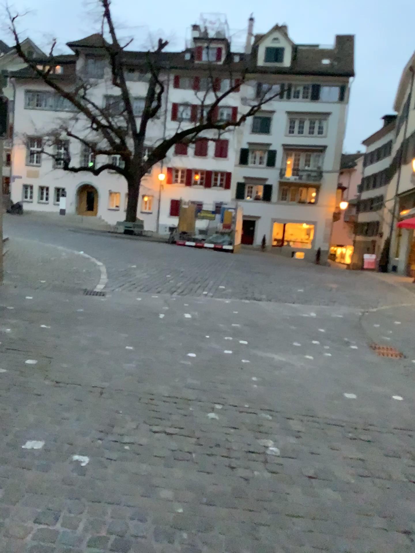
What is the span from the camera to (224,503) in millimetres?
2256

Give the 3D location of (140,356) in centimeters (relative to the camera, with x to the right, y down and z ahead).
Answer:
(-66, 85, 450)

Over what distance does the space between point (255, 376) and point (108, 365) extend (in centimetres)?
139

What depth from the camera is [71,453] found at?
2535mm

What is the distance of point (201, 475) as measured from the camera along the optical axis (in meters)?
2.48

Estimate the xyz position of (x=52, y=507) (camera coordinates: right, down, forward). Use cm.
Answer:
(-70, 107, 205)

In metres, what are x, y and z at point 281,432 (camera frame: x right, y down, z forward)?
(0.52, 1.13, 3.18)

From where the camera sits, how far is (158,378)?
3959 millimetres

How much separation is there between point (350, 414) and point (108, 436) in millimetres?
1983

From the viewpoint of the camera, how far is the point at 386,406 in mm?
3979

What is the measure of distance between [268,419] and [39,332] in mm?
2696

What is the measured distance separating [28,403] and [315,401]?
7.51 feet

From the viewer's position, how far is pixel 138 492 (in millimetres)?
2250

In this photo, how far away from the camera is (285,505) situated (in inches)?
90.5

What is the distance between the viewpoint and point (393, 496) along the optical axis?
2.51 m

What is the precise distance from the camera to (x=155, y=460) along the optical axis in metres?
2.58
